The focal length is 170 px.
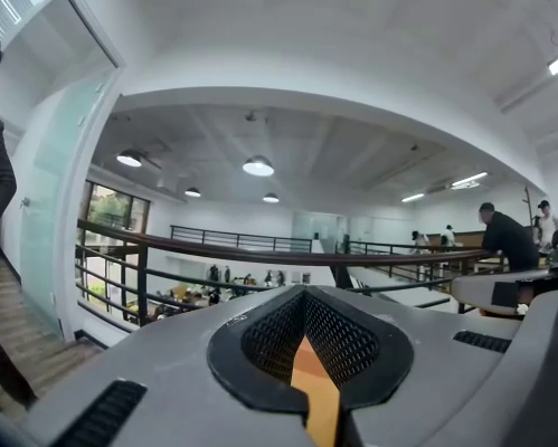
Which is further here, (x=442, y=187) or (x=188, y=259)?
(x=188, y=259)

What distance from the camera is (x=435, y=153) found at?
9.461 feet

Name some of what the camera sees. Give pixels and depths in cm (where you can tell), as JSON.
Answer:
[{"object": "glass partition", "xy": [62, 177]}, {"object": "black railing", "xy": [239, 254], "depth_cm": 97.4}]

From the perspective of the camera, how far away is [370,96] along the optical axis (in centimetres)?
98.6

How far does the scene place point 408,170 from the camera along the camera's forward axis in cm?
395.4

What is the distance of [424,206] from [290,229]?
544.6 cm

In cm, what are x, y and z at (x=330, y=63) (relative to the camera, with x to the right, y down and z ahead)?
(40.6, -137.0, 103.0)

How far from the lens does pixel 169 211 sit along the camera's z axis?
593.3 cm

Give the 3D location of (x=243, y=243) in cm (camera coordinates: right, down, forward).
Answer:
(-127.3, 70.4, 605.7)

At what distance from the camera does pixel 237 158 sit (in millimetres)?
4713

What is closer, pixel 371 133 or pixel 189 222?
pixel 371 133

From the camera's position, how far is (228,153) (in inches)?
177.21

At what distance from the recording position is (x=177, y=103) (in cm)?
116.1

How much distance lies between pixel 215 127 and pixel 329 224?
4.827 metres

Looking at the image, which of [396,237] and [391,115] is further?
[396,237]

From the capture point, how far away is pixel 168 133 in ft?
11.614

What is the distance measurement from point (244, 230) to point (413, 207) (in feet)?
22.451

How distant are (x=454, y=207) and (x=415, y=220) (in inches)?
68.98
